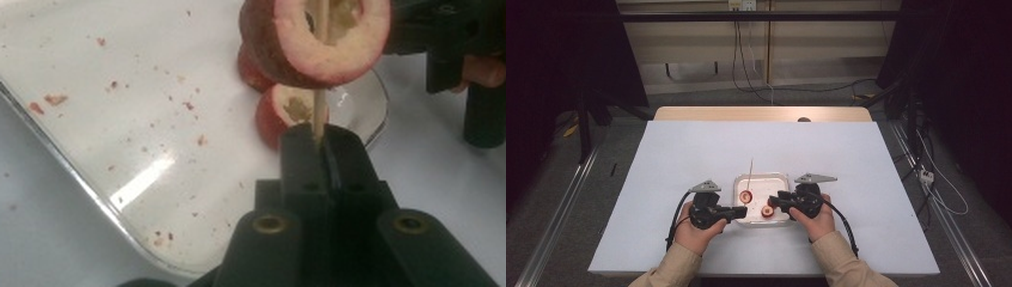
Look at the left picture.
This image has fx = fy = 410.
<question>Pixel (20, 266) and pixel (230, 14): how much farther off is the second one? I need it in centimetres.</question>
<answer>about 9.0 cm</answer>
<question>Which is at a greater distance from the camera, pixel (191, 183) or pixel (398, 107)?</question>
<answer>pixel (398, 107)</answer>
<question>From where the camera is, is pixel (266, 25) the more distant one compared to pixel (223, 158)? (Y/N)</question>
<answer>N</answer>
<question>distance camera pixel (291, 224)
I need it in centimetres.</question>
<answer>about 7.0 cm</answer>
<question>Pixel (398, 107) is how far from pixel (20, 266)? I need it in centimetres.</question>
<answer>about 19.9 cm</answer>
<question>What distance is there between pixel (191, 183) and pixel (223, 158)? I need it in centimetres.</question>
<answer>about 1.8 cm</answer>
